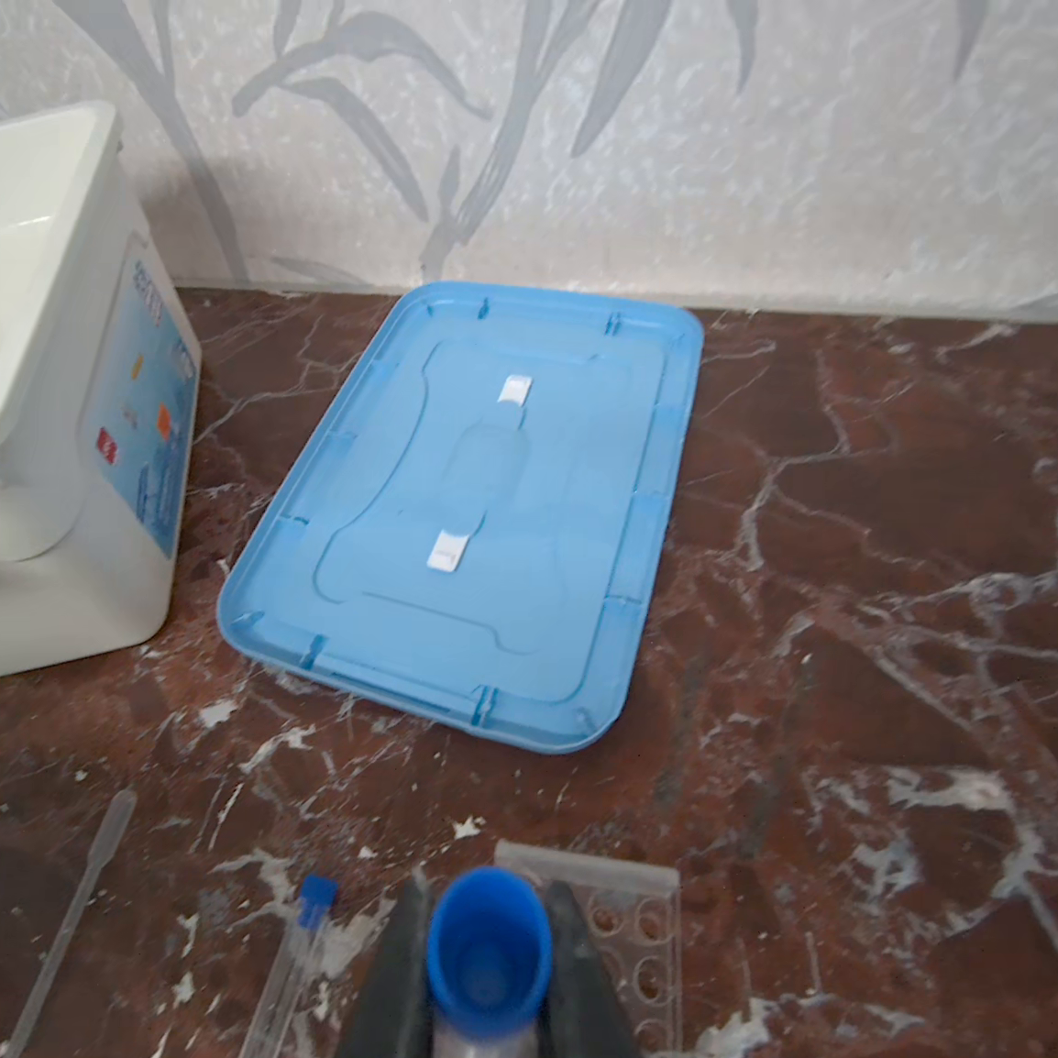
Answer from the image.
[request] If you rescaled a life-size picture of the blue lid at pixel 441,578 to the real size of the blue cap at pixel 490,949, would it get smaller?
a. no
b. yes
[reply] b
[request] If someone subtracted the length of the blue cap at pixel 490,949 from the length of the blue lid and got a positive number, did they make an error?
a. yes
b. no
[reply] b
